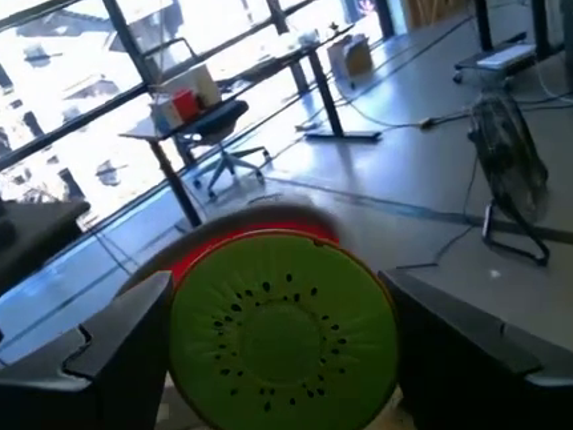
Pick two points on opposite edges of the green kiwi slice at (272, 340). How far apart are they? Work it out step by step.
Actual span ≈ 4.7 cm
Endpoints: (169, 340), (398, 340)
Span in the image = 398 - 169 = 229 px
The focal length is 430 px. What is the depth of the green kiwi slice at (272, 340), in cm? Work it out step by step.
Distance from the camera = focal length * actual span / span in the image = 430 * 4.7 / 229 = 8.8 cm
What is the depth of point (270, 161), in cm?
342.6
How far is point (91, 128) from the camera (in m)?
3.459
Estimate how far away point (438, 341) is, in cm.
7.7
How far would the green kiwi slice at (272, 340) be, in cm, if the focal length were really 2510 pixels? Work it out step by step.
Distance from the camera = focal length * actual span / span in the image = 2510 * 4.7 / 229 = 51.5 cm
